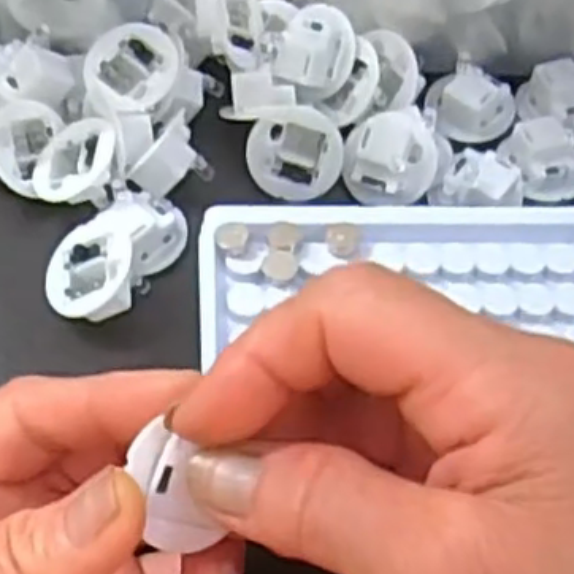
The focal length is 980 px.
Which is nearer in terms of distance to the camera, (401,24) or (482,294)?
(482,294)

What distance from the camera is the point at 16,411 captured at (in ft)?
0.758

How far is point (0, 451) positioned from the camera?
0.231 metres

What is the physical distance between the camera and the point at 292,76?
352mm

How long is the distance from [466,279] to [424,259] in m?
0.015

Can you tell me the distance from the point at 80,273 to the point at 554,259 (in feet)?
0.505

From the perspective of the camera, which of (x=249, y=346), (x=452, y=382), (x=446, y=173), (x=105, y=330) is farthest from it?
(x=446, y=173)

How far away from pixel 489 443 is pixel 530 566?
0.074 ft

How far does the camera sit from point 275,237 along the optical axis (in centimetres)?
31.6

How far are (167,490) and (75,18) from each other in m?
0.194

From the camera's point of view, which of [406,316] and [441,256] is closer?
[406,316]

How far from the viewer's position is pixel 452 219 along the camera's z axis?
331 millimetres

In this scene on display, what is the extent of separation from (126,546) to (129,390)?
0.038m

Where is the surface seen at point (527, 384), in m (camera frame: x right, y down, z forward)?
(0.042, 0.017, 0.174)

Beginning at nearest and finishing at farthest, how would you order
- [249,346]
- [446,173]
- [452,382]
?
[452,382] → [249,346] → [446,173]

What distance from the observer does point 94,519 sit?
0.666 ft

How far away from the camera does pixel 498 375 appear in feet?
0.576

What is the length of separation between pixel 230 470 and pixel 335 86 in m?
0.185

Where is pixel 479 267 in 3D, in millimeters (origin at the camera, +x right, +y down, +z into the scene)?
(62, -6, 324)

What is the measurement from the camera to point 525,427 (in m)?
0.172

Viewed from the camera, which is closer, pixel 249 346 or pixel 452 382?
pixel 452 382

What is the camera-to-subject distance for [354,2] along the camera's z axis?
1.186 ft

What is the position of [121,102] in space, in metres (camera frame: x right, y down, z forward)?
(-0.056, -0.062, 0.333)
